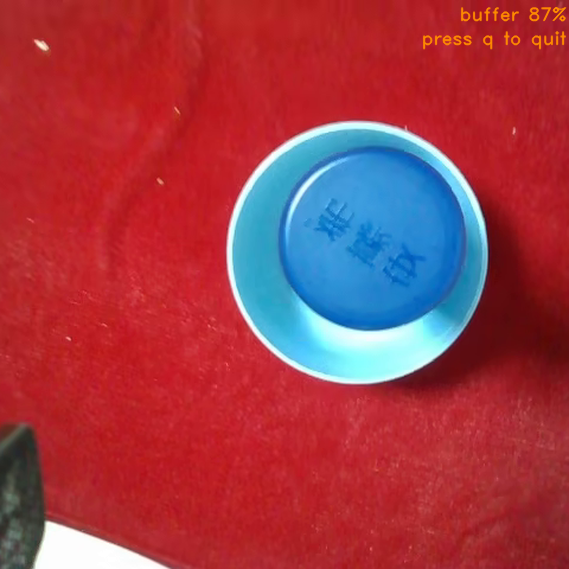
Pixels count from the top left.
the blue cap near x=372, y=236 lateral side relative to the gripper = Right
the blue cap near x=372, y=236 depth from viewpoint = 19 cm
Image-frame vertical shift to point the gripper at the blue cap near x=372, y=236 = Up
